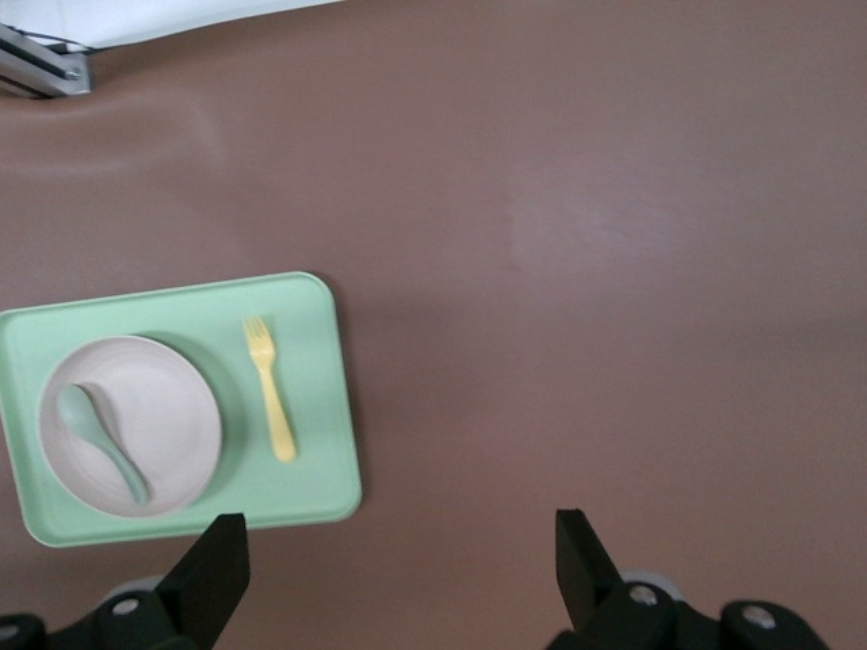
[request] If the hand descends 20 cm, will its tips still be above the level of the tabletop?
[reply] yes
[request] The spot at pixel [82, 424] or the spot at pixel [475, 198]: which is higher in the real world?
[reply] spot at pixel [82, 424]
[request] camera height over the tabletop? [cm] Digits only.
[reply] 53.7
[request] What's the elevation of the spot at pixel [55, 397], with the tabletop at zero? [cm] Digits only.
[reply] 2.2
